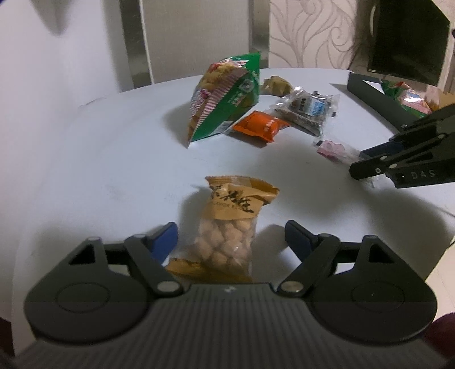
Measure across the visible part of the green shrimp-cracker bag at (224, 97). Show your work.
Real span ≈ 7.7 cm
Edges: (191, 97), (258, 99)
Span in the image = √((258 - 191)² + (99 - 97)²) = 67 px
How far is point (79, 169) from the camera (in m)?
0.224
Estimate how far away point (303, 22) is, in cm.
52.5
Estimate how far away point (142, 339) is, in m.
0.037
